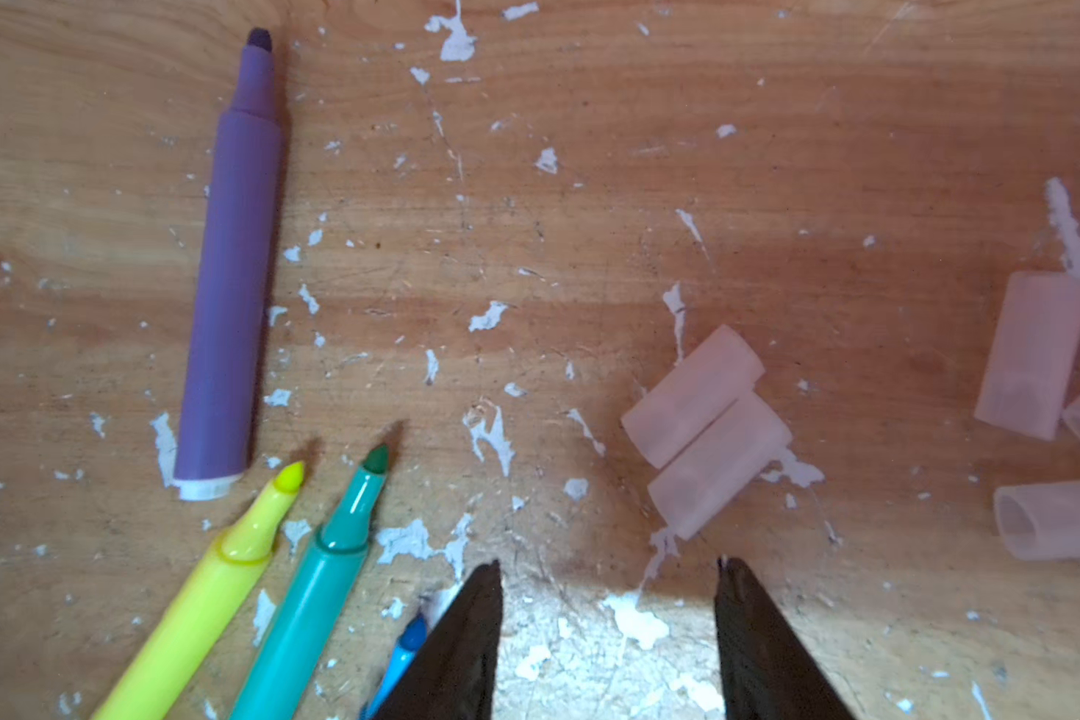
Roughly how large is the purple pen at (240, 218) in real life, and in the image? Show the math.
Physical span ≈ 12.4 cm
Edge pixels: (206, 498), (264, 30)
Span in the image = √((264 - 206)² + (498 - 30)²) = 472 px
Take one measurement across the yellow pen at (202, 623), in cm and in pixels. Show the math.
Physical span ≈ 1.4 cm
Edge pixels: (172, 602), (219, 635)
Span in the image = √((219 - 172)² + (635 - 602)²) = 57 px
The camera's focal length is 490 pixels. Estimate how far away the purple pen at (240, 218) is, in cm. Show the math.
Depth = focal length × physical span / span in the image = 490 × 12.4 / 472 = 12.9 cm
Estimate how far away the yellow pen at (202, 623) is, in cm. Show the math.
Depth = focal length × physical span / span in the image = 490 × 1.4 / 57 = 12.0 cm
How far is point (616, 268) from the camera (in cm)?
13.8
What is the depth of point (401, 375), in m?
0.141
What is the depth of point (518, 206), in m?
0.141
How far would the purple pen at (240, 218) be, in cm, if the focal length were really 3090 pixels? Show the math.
Depth = focal length × physical span / span in the image = 3090 × 12.4 / 472 = 81.2 cm
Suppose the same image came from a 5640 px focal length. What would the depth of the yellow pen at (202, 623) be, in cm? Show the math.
Depth = focal length × physical span / span in the image = 5640 × 1.4 / 57 = 138.5 cm
